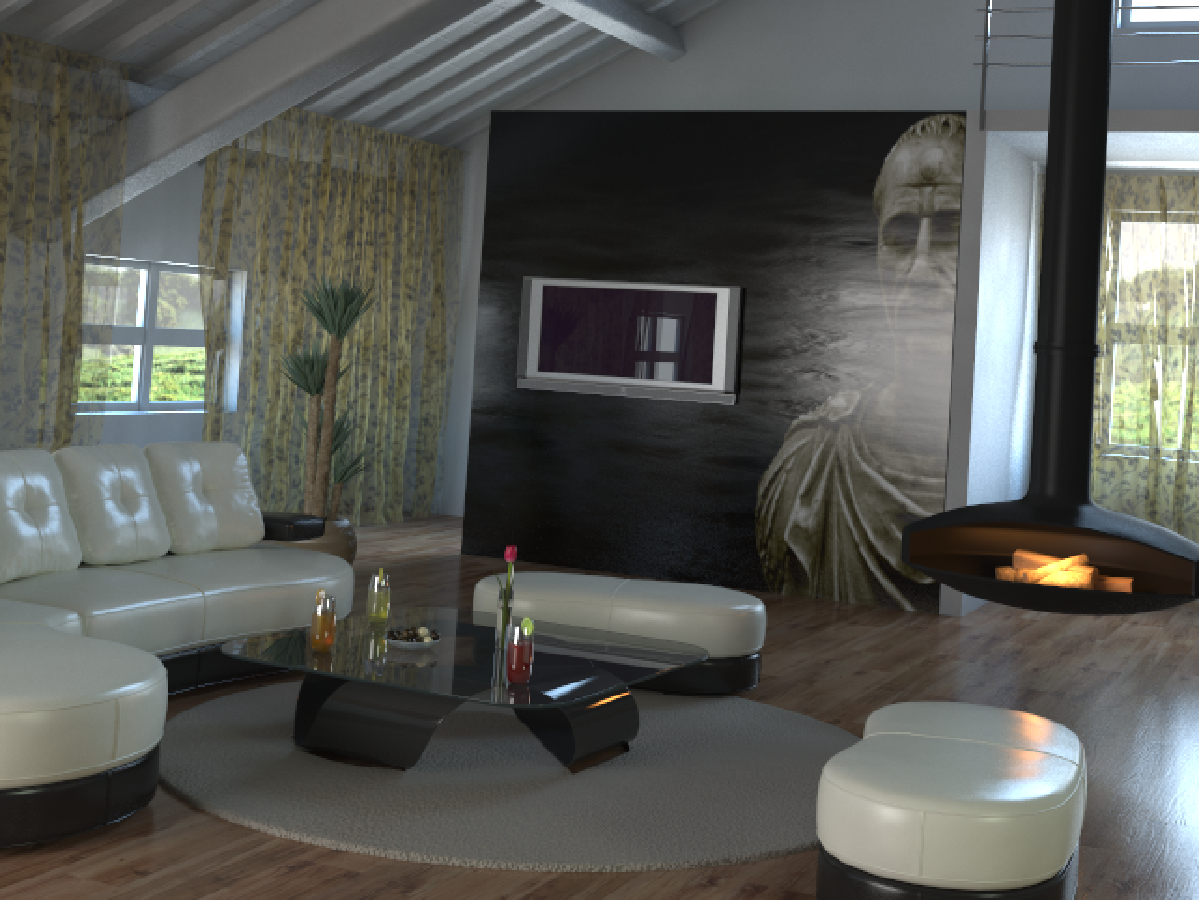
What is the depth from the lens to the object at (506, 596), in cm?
522.7
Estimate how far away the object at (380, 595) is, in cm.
549.9
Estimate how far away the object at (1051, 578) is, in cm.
625.8
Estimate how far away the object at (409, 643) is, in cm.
514.5
